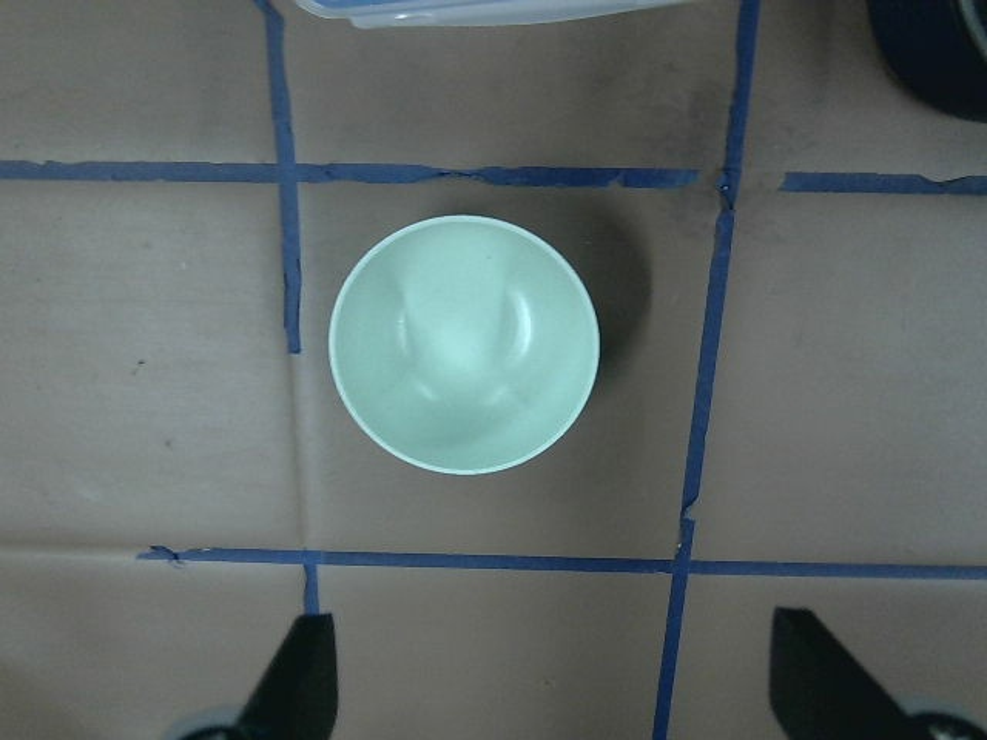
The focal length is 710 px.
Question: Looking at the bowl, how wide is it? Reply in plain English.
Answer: Edge to edge, the bowl spans 13 centimeters.

